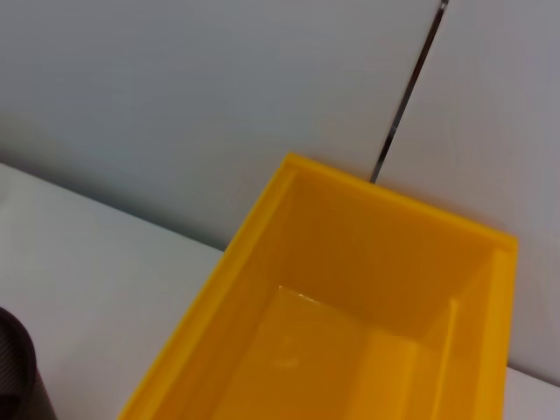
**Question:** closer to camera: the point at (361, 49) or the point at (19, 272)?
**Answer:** The point at (361, 49).

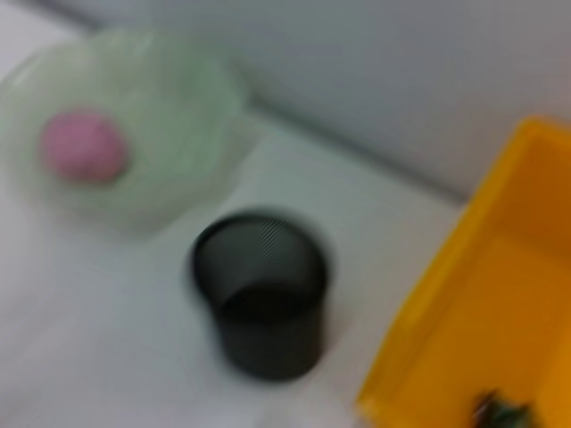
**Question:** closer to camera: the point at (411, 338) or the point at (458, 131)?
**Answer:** The point at (411, 338).

